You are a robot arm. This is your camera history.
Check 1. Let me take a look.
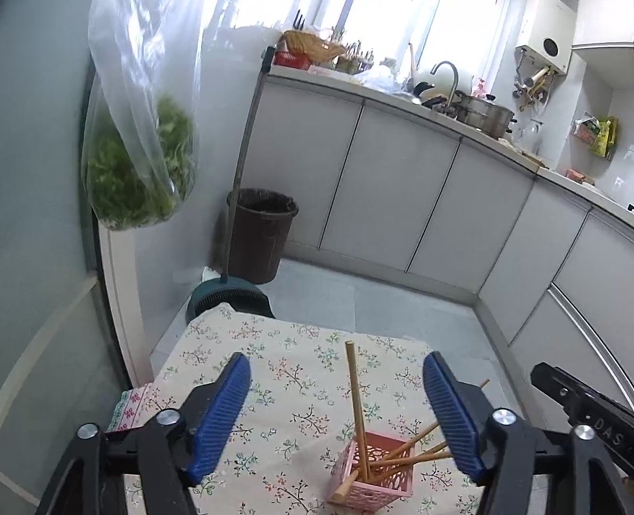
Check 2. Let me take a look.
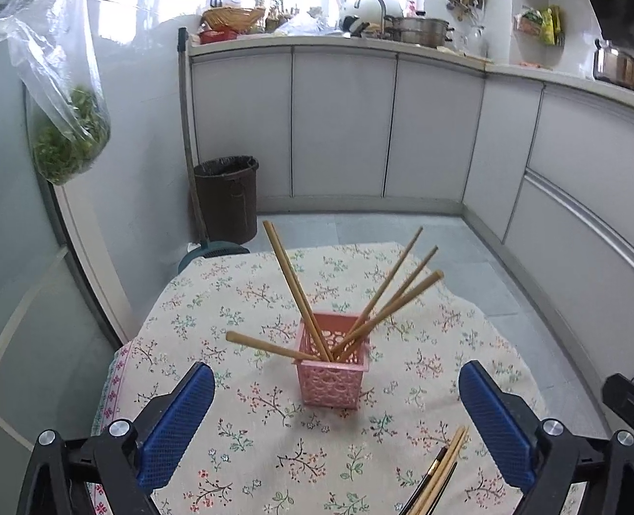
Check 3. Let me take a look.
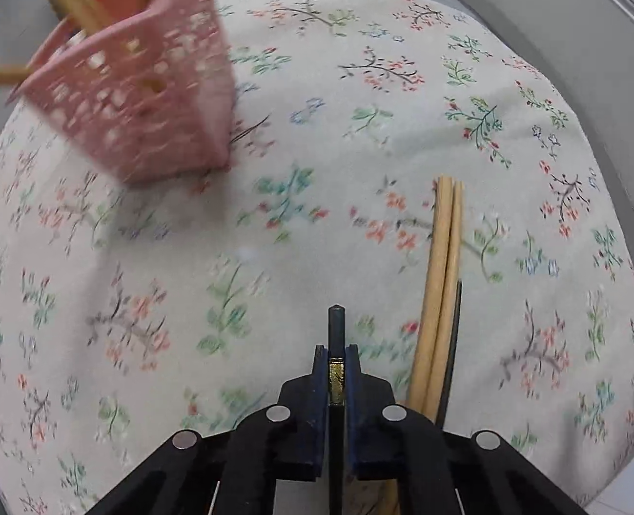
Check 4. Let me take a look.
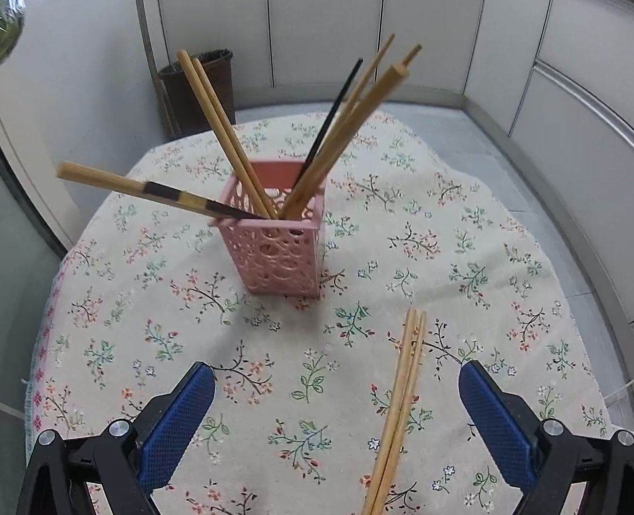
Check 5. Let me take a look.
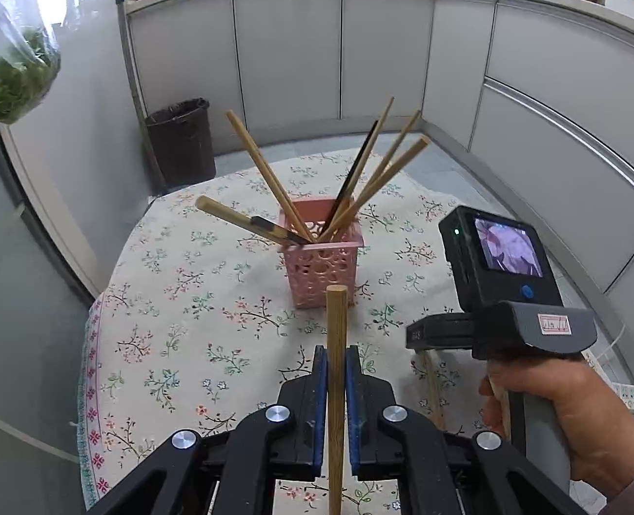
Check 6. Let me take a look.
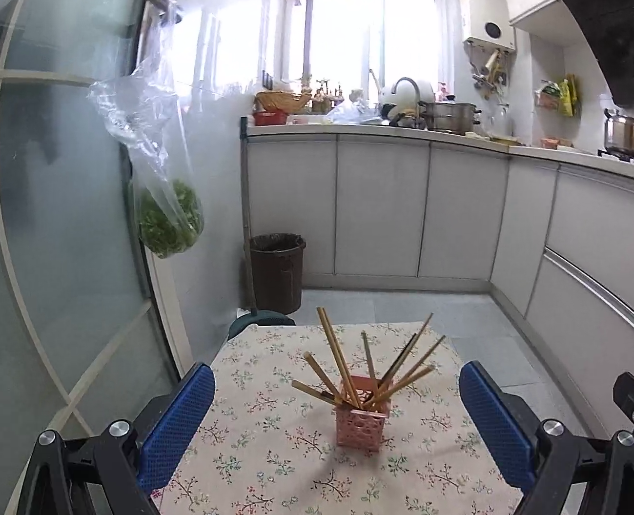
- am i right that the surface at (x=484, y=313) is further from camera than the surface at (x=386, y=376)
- yes
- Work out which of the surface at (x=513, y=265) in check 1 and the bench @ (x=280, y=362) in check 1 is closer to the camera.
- the bench @ (x=280, y=362) in check 1
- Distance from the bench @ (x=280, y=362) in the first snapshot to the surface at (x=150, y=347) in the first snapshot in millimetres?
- ~460 millimeters
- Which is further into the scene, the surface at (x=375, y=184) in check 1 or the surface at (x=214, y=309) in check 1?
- the surface at (x=375, y=184) in check 1
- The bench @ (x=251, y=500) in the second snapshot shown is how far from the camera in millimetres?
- ~238 millimeters
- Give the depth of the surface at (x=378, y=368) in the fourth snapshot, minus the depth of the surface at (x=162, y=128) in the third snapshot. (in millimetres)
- 118 millimeters
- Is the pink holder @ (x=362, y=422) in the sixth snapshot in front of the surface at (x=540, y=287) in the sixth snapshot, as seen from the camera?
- yes
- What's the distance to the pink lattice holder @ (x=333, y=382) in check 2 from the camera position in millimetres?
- ~308 millimeters
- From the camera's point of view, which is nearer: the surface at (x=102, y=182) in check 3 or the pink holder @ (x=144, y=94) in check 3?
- the pink holder @ (x=144, y=94) in check 3
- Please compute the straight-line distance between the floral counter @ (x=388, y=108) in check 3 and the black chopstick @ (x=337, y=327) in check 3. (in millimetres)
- ~129 millimeters
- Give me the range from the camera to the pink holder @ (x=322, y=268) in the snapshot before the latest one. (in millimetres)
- ~296 millimeters
